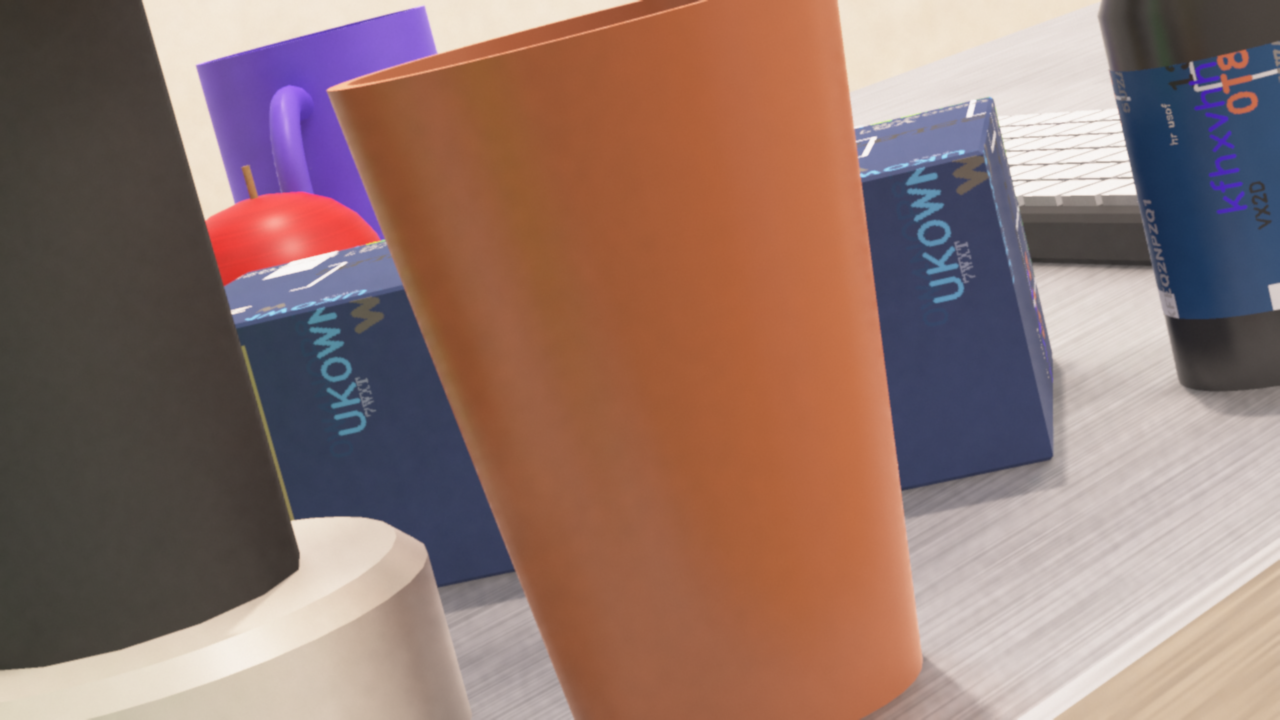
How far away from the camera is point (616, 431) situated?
35.6 cm

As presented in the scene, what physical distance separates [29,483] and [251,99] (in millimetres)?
501

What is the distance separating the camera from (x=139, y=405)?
375 mm

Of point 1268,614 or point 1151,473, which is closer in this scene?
point 1268,614

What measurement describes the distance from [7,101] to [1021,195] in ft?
1.347

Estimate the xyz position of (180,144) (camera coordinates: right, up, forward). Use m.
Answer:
(-0.070, 0.033, 0.394)

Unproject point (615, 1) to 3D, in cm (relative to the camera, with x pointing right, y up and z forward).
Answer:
(-3.3, 48.2, 347.9)

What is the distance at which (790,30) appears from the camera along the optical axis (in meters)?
0.354

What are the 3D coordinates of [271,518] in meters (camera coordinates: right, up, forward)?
(-0.056, -0.024, 0.394)

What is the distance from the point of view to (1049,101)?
43.05 inches

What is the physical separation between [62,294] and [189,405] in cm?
2.5

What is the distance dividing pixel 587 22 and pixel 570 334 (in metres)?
0.077

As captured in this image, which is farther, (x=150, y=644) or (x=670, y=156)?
(x=150, y=644)

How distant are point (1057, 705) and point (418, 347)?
0.605 ft

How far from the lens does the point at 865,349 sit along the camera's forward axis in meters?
0.371

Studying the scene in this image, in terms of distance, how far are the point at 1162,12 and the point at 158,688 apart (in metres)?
0.242

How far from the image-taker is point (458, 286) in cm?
35.9

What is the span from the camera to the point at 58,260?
1.212 feet

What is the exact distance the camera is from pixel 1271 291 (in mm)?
500

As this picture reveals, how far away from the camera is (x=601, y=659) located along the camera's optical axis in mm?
372

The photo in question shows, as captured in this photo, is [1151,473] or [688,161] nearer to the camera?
[688,161]

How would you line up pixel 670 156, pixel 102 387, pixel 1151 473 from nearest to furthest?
pixel 670 156 < pixel 102 387 < pixel 1151 473

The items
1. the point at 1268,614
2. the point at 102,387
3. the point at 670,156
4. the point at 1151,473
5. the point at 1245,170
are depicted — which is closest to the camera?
the point at 670,156
